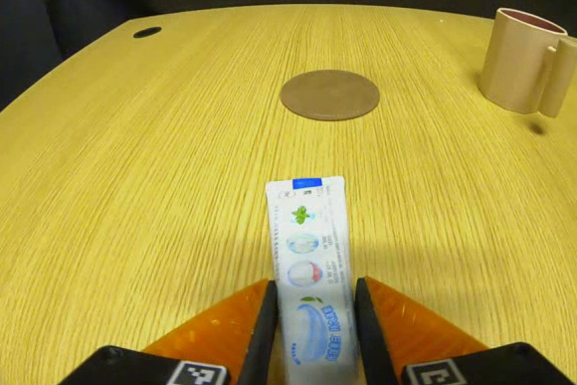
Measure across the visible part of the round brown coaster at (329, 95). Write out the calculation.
True size ≈ 10.0 cm
Edge pixels: (280, 95), (379, 95)
Size in the image = 379 - 280 = 99 px
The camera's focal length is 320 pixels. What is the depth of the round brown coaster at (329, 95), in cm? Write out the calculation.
Distance from the camera = focal length × true size / size in the image = 320 × 10.0 / 99 = 32.3 cm
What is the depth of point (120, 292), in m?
0.147
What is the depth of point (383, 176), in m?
0.227
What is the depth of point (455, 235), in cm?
18.4
